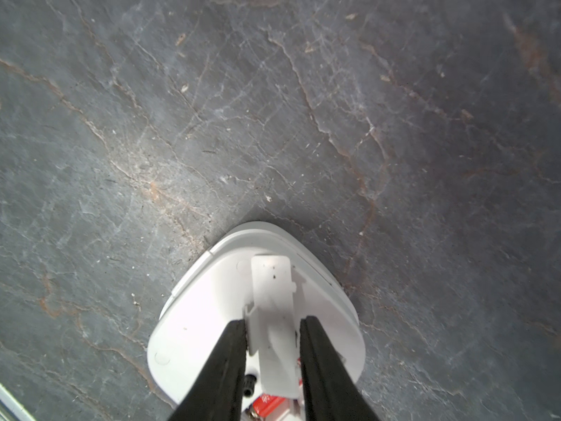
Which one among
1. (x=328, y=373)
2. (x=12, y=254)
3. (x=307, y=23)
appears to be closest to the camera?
(x=328, y=373)

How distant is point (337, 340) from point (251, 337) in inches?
1.80

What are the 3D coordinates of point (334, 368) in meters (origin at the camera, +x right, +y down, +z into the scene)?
(0.016, 0.044, 0.073)

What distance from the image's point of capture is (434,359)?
163 millimetres

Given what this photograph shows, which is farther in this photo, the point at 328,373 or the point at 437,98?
the point at 437,98

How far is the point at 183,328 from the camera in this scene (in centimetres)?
10.9

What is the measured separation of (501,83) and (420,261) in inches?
3.91

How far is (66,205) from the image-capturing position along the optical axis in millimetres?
134

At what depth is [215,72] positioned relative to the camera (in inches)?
4.76

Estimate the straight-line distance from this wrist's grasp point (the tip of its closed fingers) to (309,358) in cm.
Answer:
2.0

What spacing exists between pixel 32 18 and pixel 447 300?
0.277 meters

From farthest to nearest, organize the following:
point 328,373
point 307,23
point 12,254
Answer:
1. point 12,254
2. point 307,23
3. point 328,373

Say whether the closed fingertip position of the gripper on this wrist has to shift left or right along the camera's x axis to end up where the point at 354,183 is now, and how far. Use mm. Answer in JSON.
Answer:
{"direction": "right", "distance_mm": 45}

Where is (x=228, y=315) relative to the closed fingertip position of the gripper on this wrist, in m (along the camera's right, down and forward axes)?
(-0.022, -0.003, 0.013)

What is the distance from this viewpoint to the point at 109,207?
134 millimetres

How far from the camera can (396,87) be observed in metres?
0.126

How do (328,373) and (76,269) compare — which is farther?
(76,269)

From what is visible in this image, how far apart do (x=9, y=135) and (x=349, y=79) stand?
18.9 centimetres

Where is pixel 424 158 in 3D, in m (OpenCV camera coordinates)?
(0.080, -0.027, 0.134)

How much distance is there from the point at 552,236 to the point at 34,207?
30.8 centimetres

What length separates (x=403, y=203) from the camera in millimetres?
139

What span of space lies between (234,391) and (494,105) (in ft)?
0.578

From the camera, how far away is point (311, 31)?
11.9 cm

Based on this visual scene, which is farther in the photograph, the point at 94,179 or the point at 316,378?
the point at 94,179

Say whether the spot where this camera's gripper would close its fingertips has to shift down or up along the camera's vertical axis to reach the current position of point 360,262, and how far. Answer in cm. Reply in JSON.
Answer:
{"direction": "up", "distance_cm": 1.9}

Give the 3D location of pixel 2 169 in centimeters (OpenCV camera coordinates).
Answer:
(-15.9, -2.2, 12.8)

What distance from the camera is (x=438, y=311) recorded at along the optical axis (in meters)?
0.155
